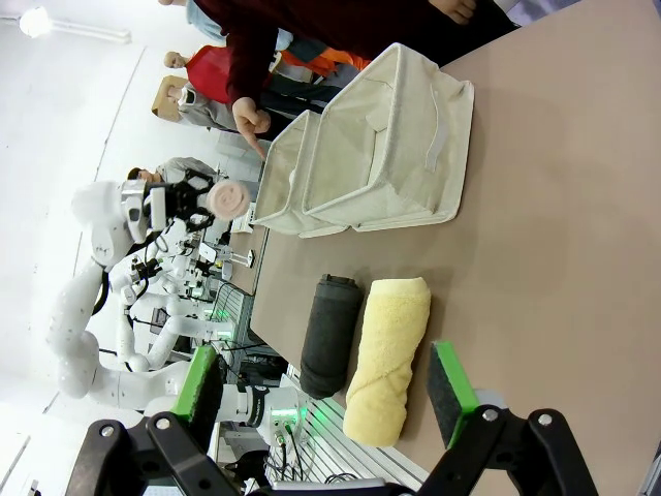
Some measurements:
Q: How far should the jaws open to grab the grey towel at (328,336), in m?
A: 0.080 metres
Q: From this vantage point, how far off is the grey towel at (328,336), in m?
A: 0.595 metres
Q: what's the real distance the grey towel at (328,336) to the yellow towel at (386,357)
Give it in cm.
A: 17.0 centimetres
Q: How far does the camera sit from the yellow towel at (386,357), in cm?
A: 44.0 centimetres
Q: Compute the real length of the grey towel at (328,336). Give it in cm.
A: 21.3 centimetres
